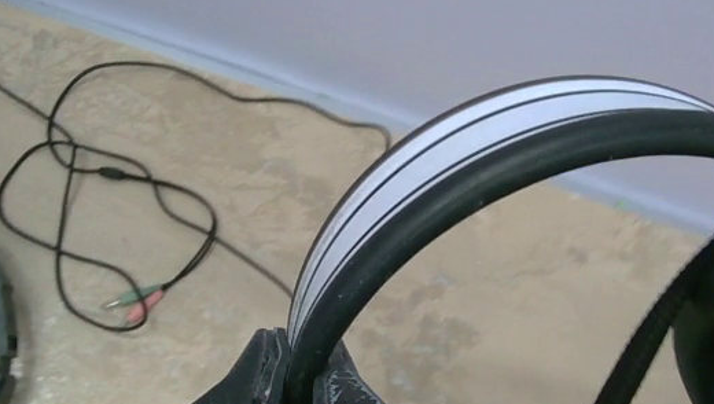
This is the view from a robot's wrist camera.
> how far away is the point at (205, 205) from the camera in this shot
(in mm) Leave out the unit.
508
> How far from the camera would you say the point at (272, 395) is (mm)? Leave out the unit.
95
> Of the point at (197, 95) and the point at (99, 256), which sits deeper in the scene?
point at (197, 95)
